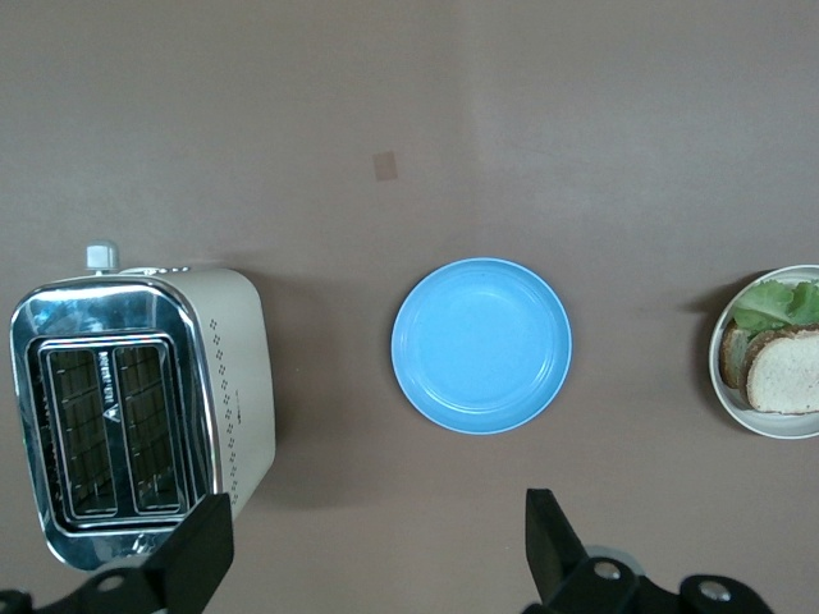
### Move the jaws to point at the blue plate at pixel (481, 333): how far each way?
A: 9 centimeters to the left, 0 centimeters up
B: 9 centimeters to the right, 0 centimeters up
B

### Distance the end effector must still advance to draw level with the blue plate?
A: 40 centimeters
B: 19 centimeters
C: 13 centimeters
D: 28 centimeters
A

